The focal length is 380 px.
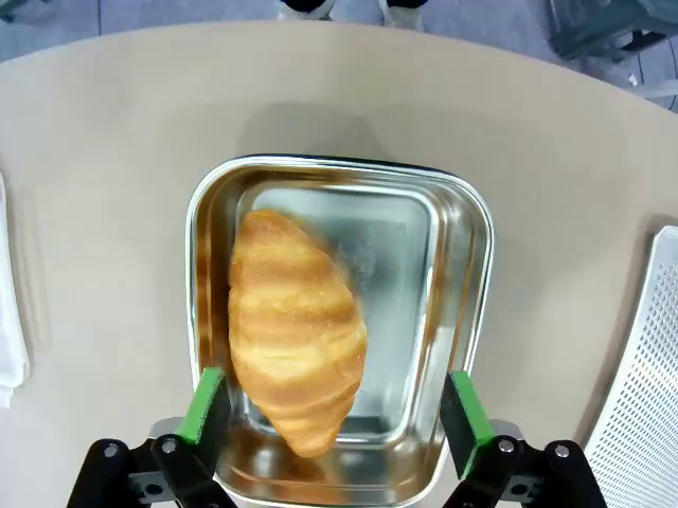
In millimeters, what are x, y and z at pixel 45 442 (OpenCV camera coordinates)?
(-278, 171, 253)

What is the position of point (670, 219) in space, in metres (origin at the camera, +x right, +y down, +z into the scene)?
(0.235, -0.030, 0.199)

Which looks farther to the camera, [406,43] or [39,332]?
[39,332]

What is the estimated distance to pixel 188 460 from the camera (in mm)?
79

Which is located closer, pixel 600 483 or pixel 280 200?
pixel 280 200

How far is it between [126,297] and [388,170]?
0.177 m

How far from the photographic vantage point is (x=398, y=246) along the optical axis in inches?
7.99

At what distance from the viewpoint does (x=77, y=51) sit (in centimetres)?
17.0

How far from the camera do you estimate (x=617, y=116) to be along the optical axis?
0.595 feet

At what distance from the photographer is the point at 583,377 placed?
0.232 m

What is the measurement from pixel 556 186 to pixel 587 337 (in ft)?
0.357

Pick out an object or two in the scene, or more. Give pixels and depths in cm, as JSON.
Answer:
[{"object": "croissant", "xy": [295, 329], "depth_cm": 16.7}, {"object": "metal container", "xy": [466, 243], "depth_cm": 16.8}]

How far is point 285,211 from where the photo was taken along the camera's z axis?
19.6cm

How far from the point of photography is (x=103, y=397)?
0.771ft

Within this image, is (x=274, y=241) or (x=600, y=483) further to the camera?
(x=600, y=483)

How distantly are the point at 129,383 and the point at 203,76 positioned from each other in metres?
0.205

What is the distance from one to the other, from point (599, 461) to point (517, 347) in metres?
0.180

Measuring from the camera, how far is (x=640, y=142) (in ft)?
0.607
